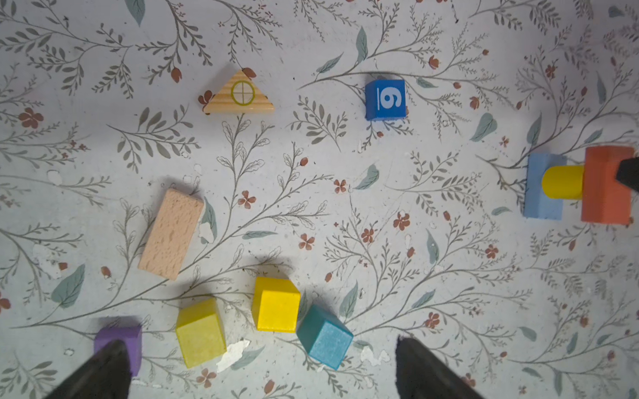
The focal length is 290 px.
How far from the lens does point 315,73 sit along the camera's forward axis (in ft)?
0.823

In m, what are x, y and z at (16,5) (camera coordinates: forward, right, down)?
(0.167, -0.214, -0.130)

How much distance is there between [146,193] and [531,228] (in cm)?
37.5

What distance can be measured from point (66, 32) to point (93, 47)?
0.065 ft

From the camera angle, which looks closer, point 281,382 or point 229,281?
point 229,281

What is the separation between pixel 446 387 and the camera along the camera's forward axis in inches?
3.11

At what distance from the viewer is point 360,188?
27.2 cm

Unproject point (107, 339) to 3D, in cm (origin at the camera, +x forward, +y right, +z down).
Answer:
(18.9, -15.3, 9.5)

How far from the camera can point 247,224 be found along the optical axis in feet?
0.778

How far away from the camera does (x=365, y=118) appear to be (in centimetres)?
27.0

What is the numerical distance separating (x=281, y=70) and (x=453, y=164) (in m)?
0.184

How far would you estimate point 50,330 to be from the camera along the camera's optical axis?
0.611 ft

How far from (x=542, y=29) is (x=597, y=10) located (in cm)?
7.3

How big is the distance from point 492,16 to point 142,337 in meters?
0.418

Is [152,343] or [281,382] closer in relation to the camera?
[152,343]

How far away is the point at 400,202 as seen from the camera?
0.943 ft

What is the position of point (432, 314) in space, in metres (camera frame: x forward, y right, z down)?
(0.307, 0.104, 0.103)

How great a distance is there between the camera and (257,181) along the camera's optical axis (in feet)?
0.780

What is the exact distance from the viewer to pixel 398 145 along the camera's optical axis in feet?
0.931

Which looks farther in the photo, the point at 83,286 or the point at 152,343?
the point at 152,343

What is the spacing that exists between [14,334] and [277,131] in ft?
0.799
